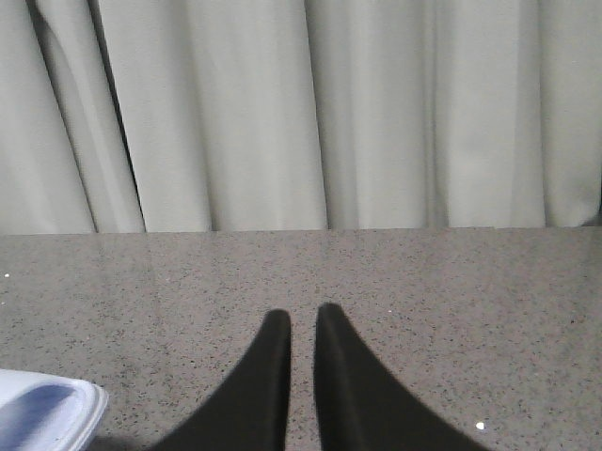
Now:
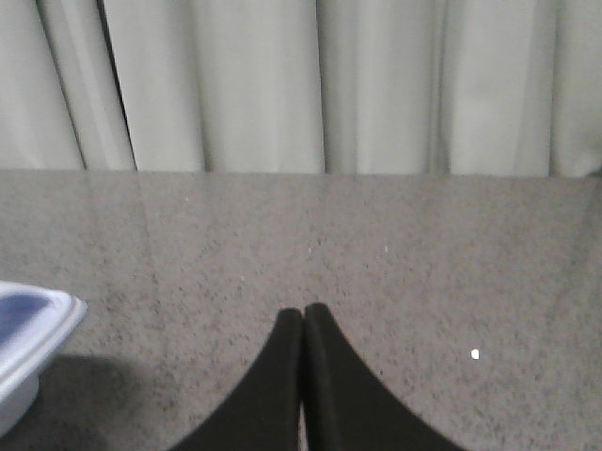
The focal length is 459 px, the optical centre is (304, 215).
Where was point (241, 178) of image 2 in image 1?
[247, 237]
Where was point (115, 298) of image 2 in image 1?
[129, 373]
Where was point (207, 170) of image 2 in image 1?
[214, 230]
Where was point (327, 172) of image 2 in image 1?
[330, 229]
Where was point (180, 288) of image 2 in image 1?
[191, 360]
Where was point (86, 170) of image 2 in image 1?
[97, 234]
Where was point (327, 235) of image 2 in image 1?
[332, 296]
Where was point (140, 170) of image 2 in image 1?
[149, 232]
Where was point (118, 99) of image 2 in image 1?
[129, 166]
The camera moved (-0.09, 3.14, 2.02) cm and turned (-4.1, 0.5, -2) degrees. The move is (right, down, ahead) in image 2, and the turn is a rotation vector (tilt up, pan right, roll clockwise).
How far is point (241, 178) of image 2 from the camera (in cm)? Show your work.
Match in image 1: (247, 237)
Lens distortion: small
Corrected for the turn = (247, 237) rotated by (4.1, -0.5, 2) degrees = (243, 202)
Disparity in y = 202 - 178 = 24 px
Pixels from centre = 202 - 215 = -13 px
Depth = (focal length · move down - pixels from centre · move ahead) / disparity = (459 · 3.14 - (-13) · 2.02) / 24 = (1441.26 - (-26.26)) / 24 = 1467.52 / 24 = 61.1 cm
